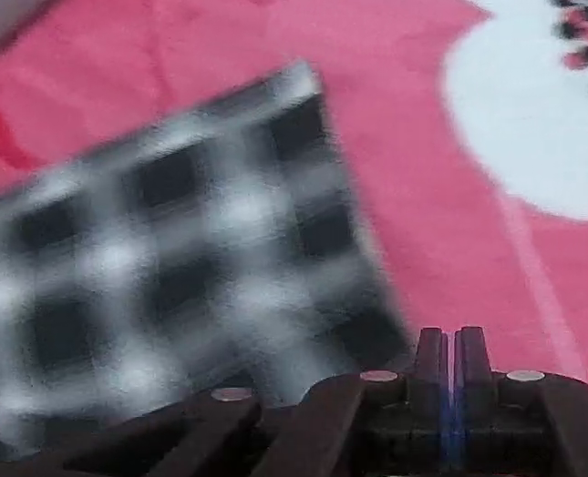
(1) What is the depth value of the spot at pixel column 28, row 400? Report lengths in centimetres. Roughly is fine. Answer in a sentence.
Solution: From where the picture was taken, the spot at pixel column 28, row 400 is about 27 centimetres away.
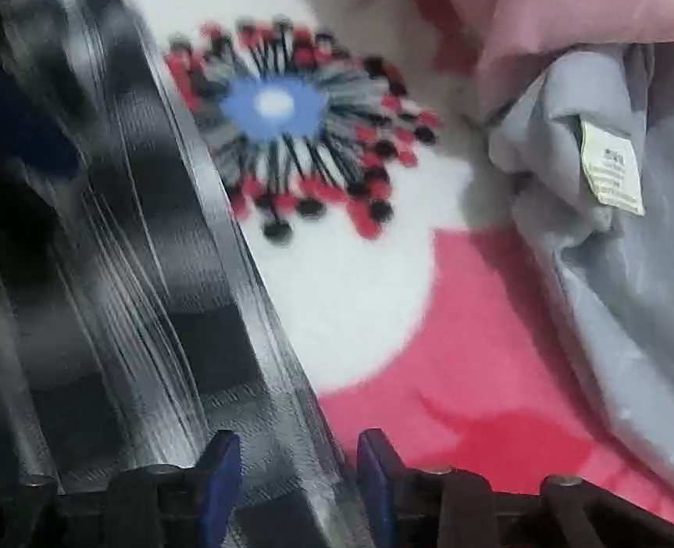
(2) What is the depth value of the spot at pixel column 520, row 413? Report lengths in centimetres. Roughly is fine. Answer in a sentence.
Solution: From where the picture was taken, the spot at pixel column 520, row 413 is about 21 centimetres away.
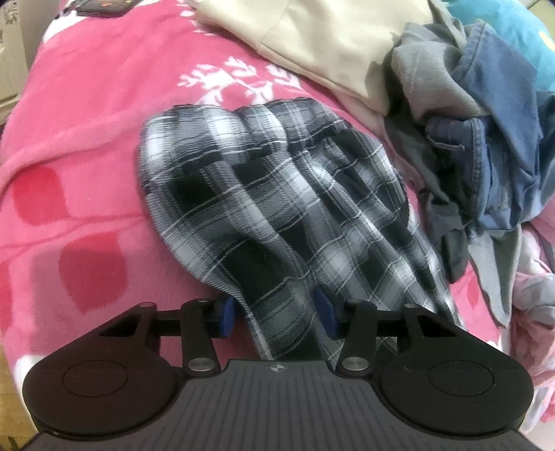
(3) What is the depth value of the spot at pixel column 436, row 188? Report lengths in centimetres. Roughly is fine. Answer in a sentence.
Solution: From where the picture was taken, the spot at pixel column 436, row 188 is about 29 centimetres away.
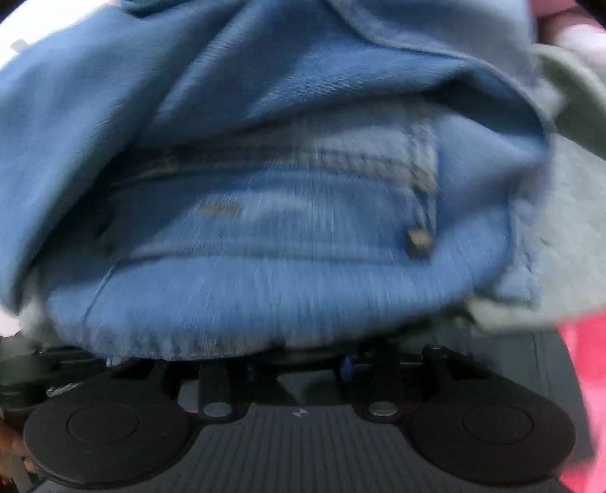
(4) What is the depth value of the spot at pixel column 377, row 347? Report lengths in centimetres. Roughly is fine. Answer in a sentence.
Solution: From where the picture was taken, the spot at pixel column 377, row 347 is about 9 centimetres away.
